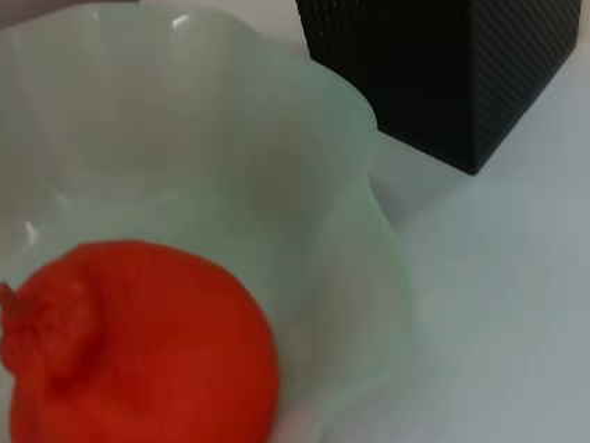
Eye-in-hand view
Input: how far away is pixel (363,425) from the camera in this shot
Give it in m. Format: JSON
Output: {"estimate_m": 0.261}
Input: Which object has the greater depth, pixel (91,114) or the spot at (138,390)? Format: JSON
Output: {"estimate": "pixel (91,114)"}
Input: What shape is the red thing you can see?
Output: Rounded, with a small knob
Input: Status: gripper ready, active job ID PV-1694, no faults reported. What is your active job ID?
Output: PV-1694
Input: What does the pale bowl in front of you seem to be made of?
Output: Smooth, glossy plastic or ceramic
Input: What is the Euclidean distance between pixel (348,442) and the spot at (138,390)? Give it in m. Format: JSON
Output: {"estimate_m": 0.072}
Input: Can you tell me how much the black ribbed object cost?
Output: I can't tell its price from what I see.
